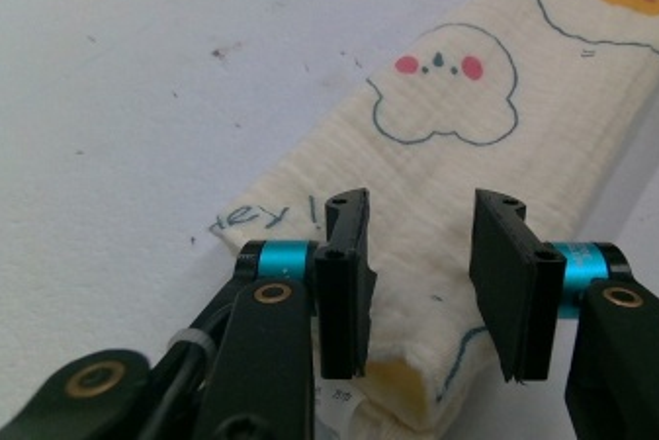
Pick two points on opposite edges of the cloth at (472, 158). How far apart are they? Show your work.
Real size ≈ 7.2 cm
Endpoints: (365, 84), (575, 230)
Size in the image = sqrt((575 - 365)^2 + (230 - 84)^2) = 256 px
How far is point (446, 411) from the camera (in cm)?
8.5
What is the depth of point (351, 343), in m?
0.074
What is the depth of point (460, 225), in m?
0.106
